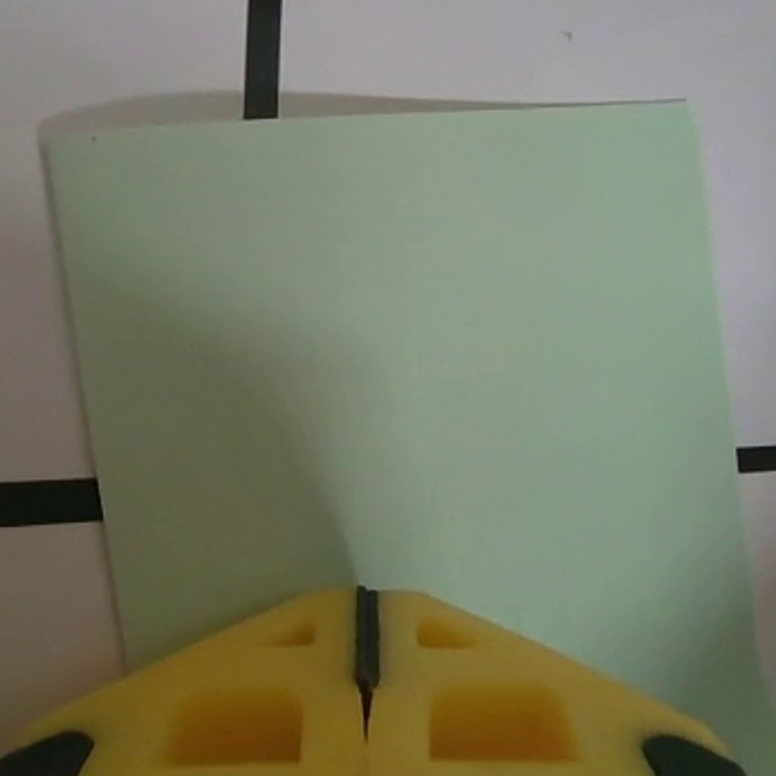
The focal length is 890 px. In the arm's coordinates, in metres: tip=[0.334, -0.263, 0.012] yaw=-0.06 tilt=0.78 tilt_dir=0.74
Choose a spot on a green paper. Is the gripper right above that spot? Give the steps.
Green paper: at (395, 350)
Where the gripper would land: (348, 627)
Offset right in the picture ≈ 0.006 m
Offset up in the picture ≈ 0.030 m
Picture right, in the arm's axes = (cos(yaw), sin(yaw)) = (cos(-0.06), sin(-0.06)) = (0.998, -0.060)
Picture up, in the arm's axes = (-sin(yaw), cos(yaw)) = (0.060, 0.998)
Move = offset right * picture right + offset up * picture up = 0.006 * (0.998, -0.060) + 0.030 * (0.060, 0.998) = (0.008, 0.030) m
Target = tip + move = (0.334, -0.263) + (0.008, 0.030) = (0.342, -0.233) m
Distance to move = sqrt(0.008^2 + 0.030^2) = 0.031 m
Lined up (within 0.02 m)? 0.031 >= 0.02, so no
